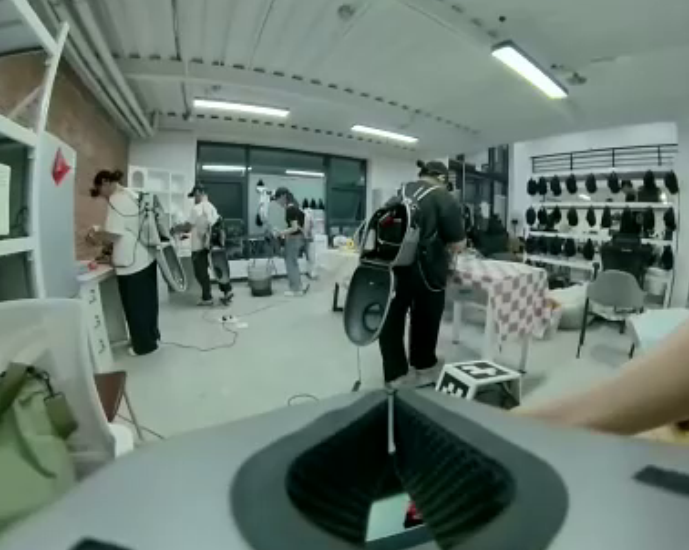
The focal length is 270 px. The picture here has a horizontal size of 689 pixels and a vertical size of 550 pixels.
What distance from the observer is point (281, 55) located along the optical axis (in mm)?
2448

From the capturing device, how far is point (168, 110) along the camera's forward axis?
11.670ft

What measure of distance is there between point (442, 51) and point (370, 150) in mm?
2566

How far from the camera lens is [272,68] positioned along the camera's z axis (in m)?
2.712

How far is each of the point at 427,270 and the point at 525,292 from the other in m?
0.653

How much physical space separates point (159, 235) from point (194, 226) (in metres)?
1.107

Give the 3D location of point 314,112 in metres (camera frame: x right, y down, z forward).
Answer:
(-0.518, -2.469, 3.815)

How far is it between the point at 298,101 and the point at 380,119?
1.265m

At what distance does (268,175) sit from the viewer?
4569 mm

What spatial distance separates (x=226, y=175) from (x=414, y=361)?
4195 mm

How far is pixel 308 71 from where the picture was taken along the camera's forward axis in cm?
280.6

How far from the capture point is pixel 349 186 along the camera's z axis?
15.607 ft

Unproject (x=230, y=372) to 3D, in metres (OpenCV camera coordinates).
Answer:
(-0.833, 0.705, 1.923)

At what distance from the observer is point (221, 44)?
85.85 inches

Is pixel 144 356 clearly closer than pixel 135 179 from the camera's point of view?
Yes

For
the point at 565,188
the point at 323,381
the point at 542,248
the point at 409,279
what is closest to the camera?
the point at 409,279

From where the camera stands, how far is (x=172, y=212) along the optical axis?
380.2 centimetres

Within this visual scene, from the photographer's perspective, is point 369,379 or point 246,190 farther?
point 246,190

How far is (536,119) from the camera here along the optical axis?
10.546ft

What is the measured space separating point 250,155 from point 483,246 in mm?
4273

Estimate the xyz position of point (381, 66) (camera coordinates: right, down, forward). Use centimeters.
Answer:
(35.1, -234.3, 258.7)

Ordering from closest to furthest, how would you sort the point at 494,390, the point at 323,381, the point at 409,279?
the point at 494,390
the point at 409,279
the point at 323,381

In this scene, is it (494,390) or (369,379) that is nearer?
(494,390)
